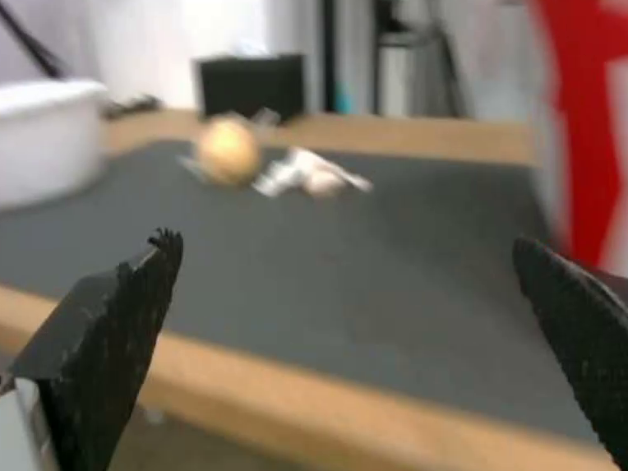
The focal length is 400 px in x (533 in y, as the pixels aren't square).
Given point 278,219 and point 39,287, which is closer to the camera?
point 39,287

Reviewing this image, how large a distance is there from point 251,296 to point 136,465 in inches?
41.37

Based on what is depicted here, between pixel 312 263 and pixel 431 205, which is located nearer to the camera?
pixel 312 263

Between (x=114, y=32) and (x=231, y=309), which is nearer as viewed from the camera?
(x=231, y=309)

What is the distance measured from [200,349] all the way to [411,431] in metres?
0.145

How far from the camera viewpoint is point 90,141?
538 millimetres

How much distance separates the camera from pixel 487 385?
0.233 m

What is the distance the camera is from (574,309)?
9.6 cm

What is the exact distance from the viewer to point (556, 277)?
103 mm

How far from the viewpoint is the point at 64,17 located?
102.5 cm

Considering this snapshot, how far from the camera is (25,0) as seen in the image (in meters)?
1.051

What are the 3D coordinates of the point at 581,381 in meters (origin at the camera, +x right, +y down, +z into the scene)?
(0.064, 0.026, 0.094)

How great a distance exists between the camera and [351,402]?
23.1 centimetres

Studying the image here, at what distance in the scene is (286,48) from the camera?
964 mm

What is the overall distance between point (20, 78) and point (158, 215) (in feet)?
3.265

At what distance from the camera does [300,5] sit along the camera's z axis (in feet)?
3.321

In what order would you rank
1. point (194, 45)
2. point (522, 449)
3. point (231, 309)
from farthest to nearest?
point (194, 45), point (231, 309), point (522, 449)

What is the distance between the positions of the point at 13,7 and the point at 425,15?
8.028ft

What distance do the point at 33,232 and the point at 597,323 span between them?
0.511m

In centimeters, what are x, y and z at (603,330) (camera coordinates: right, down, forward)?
(6.4, 1.6, 8.7)

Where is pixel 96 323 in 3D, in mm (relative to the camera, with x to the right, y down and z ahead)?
(-44, 13, 81)

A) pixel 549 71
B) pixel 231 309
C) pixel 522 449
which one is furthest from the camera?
pixel 231 309

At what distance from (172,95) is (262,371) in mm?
902
